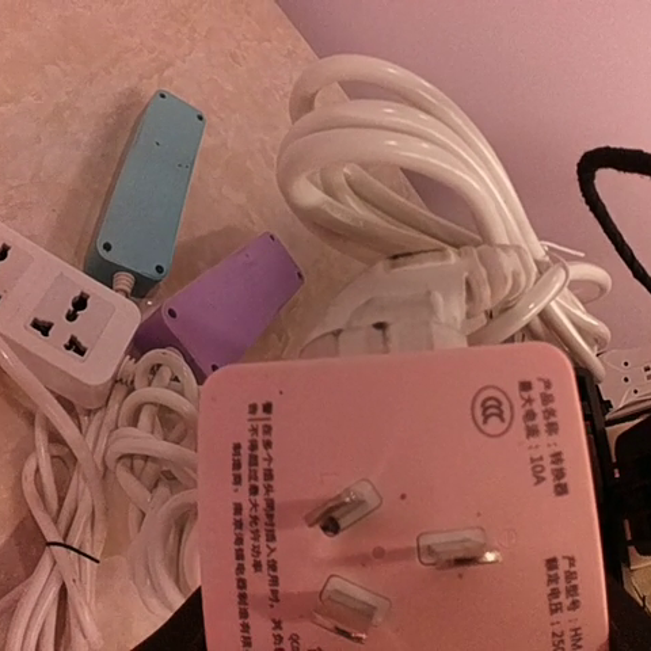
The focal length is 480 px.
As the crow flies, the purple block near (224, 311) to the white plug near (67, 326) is 9.6 cm.
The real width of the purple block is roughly 5.1 cm.
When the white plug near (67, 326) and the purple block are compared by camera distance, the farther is the purple block.
